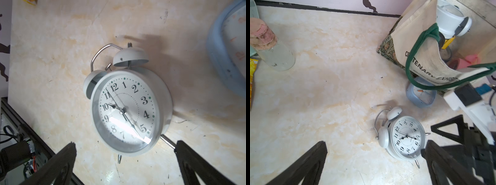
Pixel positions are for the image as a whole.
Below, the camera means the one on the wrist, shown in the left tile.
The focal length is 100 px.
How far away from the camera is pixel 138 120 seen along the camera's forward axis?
0.418 feet

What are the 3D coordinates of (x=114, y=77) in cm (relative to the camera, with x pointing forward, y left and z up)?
(13.8, 1.1, 1.9)

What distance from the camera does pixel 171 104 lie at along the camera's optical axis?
146mm

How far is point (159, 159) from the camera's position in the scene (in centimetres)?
16.8

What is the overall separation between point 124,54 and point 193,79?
99 mm

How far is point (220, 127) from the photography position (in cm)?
12.9

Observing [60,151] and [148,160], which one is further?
[148,160]

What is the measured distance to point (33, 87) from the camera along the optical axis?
34.7 centimetres

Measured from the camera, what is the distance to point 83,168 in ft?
0.840

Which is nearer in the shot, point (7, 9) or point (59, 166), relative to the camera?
point (59, 166)

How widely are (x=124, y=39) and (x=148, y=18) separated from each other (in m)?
0.049

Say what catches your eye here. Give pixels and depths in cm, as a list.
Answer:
- face-up alarm clock (125, 110): 13.6 cm

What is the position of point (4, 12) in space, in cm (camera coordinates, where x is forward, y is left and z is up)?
(40.9, 46.7, 29.5)

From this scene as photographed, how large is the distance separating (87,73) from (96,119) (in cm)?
11.2

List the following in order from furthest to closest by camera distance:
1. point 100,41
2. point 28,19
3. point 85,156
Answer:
1. point 28,19
2. point 85,156
3. point 100,41

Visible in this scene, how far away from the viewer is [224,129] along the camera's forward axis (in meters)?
0.127

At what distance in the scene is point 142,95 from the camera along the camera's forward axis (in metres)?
0.122

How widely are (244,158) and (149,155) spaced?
0.116m
